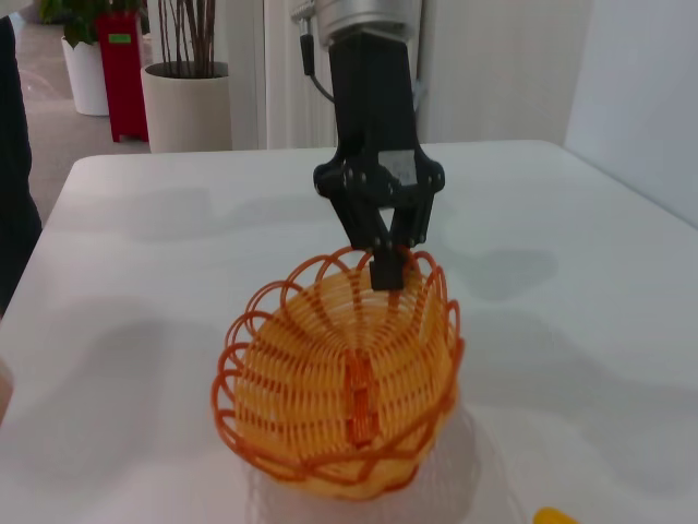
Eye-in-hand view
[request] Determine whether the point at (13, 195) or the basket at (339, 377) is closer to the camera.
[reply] The basket at (339, 377).
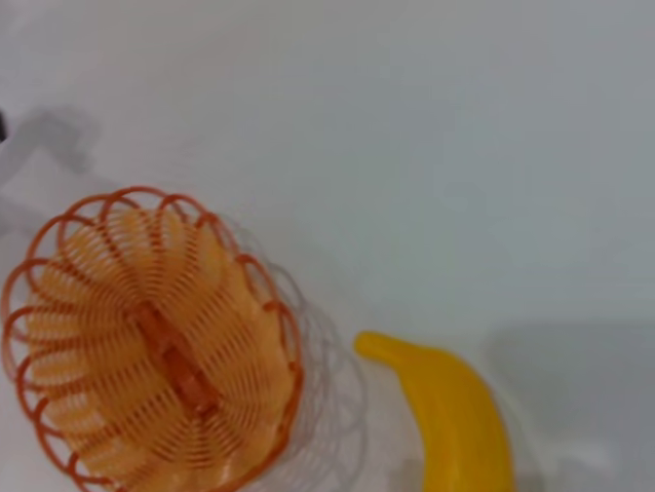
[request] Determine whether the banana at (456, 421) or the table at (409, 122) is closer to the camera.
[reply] The banana.
